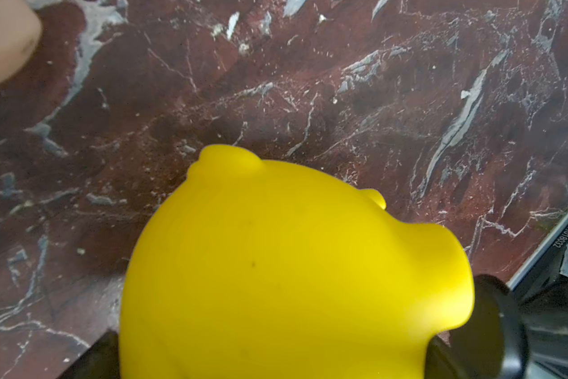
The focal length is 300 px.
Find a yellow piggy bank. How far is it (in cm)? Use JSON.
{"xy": [291, 297], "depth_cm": 7.5}
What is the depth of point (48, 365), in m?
0.135
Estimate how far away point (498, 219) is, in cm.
27.2
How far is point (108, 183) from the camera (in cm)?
13.3
